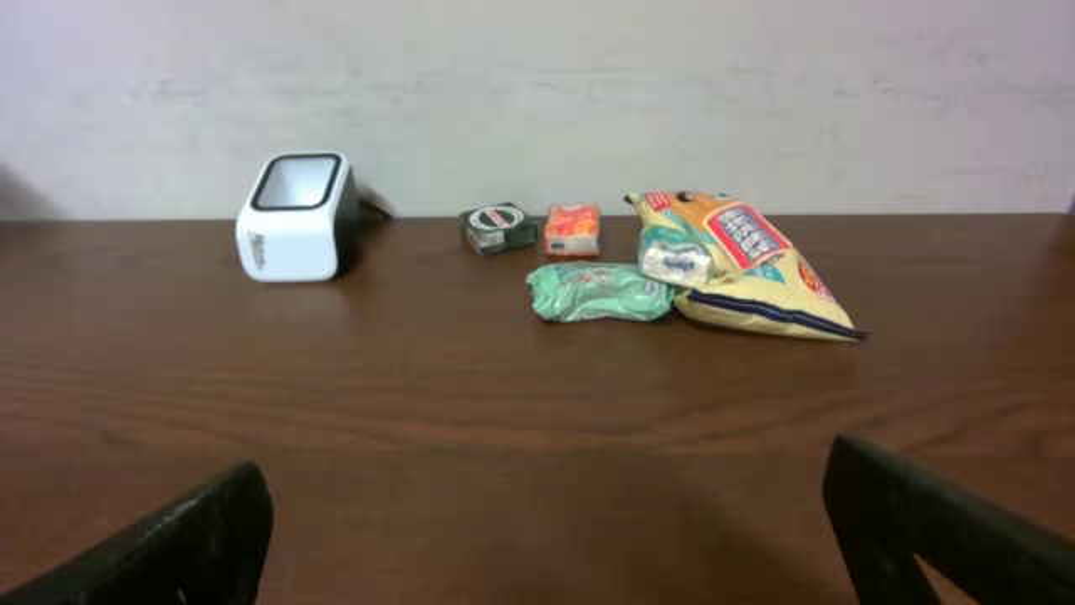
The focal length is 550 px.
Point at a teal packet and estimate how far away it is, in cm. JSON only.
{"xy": [583, 291], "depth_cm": 41.4}
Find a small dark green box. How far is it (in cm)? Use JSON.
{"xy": [498, 227], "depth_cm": 52.0}
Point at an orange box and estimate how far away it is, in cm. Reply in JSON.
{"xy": [573, 227], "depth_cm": 50.3}
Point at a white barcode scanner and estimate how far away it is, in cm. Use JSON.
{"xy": [296, 226], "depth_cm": 46.6}
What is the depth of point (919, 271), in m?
0.487
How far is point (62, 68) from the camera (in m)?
0.553
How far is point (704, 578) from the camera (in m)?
0.250
